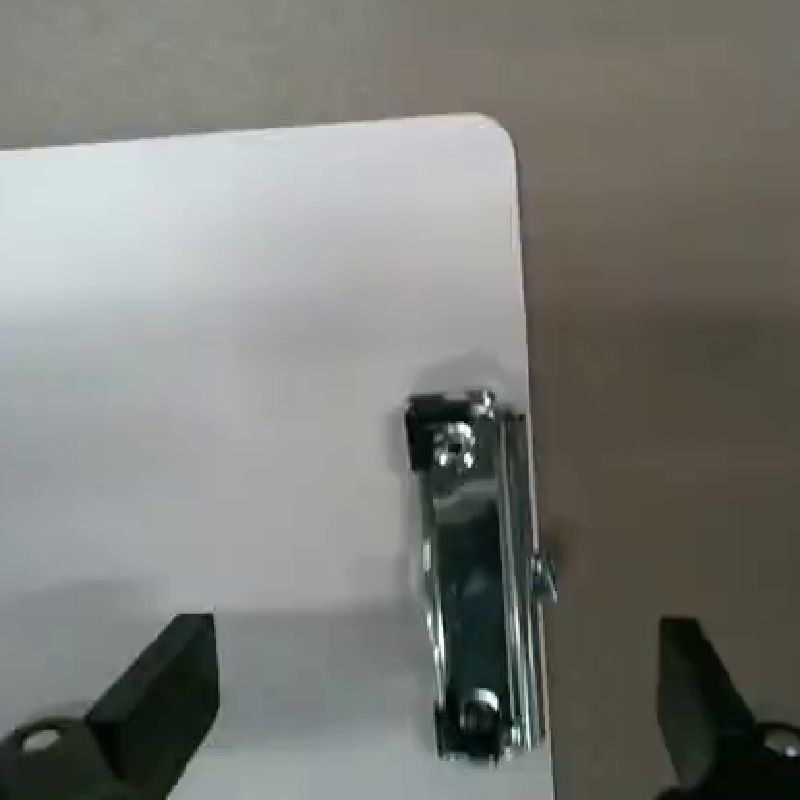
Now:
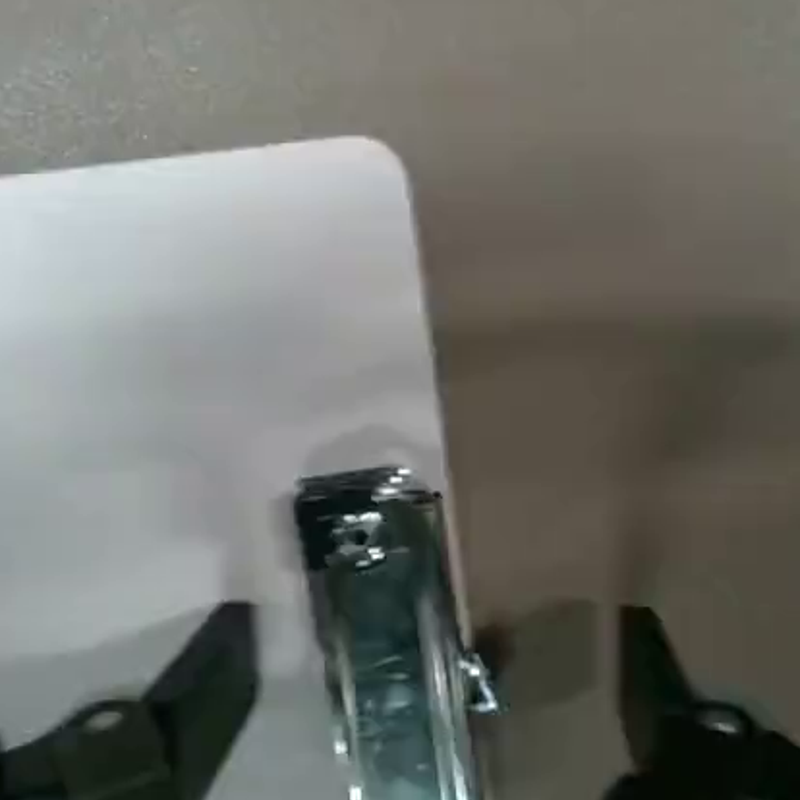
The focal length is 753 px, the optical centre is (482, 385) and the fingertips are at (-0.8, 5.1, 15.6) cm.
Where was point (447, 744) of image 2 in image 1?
[514, 624]
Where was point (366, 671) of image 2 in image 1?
[451, 561]
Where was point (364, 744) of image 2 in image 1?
[446, 622]
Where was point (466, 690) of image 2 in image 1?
[533, 584]
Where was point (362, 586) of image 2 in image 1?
[455, 488]
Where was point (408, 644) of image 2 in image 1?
[489, 537]
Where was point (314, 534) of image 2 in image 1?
[419, 440]
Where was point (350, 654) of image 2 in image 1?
[439, 546]
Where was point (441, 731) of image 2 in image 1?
[510, 613]
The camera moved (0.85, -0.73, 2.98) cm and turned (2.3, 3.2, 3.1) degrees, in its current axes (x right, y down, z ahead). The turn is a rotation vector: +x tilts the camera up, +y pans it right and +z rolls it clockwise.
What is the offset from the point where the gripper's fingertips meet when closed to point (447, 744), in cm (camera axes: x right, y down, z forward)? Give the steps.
Same point in image 1: (514, 624)
Lens distortion: small
Corrected for the turn = (514, 624) rotated by (-2.3, -3.2, -3.1) degrees = (486, 656)
Disparity in y = 656 - 744 = -88 px
Pixels from centre = 656 - 385 = 271 px
Depth = (focal length × move down - pixels from centre × move ahead) / disparity = (753 × (-0.73) - 271 × 2.98) / (-88) = (-549.69 - 807.58) / (-88) = -1357.27 / (-88) = 15.4 cm
Right of the camera = (x - centre x) × depth / focal length = (447 - 482) × 15.4 / 753 = -0.7 cm
Down from the camera = (y - centre y) × depth / focal length = (744 - 385) × 15.4 / 753 = 7.3 cm
Offset = (right, down, depth) - fingertips = (-0.7, 7.3, 15.4) - (-0.8, 5.1, 15.6) = (0.1, 2.2, -0.2) cm
Would closing now pinch that exact spot? no
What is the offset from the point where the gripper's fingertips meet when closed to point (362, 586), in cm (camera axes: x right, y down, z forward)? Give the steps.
Same point in image 1: (455, 488)
Lens distortion: small
Corrected for the turn = (455, 488) rotated by (-2.3, -3.2, -3.1) degrees = (419, 522)
Disparity in y = 522 - 586 = -64 px
Pixels from centre = 522 - 385 = 137 px
Depth = (focal length × move down - pixels from centre × move ahead) / disparity = (753 × (-0.73) - 137 × 2.98) / (-64) = (-549.69 - 408.26) / (-64) = -957.95 / (-64) = 15.0 cm
Right of the camera = (x - centre x) × depth / focal length = (362 - 482) × 15.0 / 753 = -2.4 cm
Down from the camera = (y - centre y) × depth / focal length = (586 - 385) × 15.0 / 753 = 4.0 cm
Offset = (right, down, depth) - fingertips = (-2.4, 4.0, 15.0) - (-0.8, 5.1, 15.6) = (-1.6, -1.1, -0.6) cm
Would closing now pinch that exact spot? maybe
